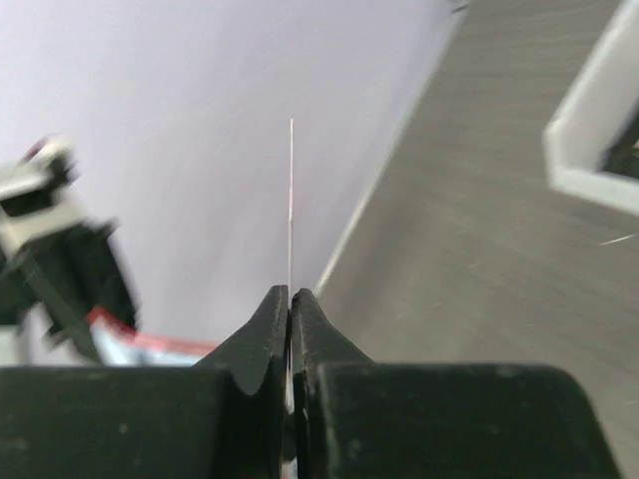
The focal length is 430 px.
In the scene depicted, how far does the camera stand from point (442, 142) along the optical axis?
668 millimetres

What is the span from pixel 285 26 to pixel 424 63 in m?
0.29

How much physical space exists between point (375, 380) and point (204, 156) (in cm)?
75.9

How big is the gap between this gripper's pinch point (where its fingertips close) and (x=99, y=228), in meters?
0.26

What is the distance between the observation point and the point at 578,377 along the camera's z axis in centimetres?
40.2

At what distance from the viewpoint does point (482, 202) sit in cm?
56.4

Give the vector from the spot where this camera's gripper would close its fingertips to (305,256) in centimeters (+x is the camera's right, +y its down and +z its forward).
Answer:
(-2.1, 1.7, 75.3)

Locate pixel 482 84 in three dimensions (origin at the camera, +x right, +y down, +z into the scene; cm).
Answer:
(23.5, -22.4, 63.7)

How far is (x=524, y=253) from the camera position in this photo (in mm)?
490

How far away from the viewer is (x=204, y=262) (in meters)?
0.82

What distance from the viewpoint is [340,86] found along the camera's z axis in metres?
0.80

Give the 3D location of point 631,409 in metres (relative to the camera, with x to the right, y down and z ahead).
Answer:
(0.255, 0.139, 0.362)

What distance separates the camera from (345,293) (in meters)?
0.75

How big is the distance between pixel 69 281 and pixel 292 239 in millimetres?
570

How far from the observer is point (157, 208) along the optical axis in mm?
749

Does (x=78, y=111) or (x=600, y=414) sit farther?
(x=78, y=111)

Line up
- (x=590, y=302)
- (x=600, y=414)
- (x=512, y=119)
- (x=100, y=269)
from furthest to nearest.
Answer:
(x=512, y=119), (x=590, y=302), (x=600, y=414), (x=100, y=269)

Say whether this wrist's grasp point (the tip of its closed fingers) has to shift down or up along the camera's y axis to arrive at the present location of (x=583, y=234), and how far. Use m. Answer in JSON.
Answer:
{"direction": "up", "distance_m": 0.025}

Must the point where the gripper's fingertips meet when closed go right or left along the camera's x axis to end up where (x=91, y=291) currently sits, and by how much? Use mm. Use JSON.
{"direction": "left", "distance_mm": 168}

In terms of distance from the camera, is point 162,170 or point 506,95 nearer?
point 506,95

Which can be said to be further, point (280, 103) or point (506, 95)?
point (280, 103)

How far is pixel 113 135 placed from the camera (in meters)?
0.68

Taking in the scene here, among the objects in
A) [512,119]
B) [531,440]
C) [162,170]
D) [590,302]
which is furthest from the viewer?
[162,170]

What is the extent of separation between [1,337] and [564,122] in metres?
0.54

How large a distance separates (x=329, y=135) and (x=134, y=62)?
359 millimetres

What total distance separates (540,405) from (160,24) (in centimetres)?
74.9

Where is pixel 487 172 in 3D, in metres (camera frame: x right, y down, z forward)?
(0.218, -0.088, 0.575)
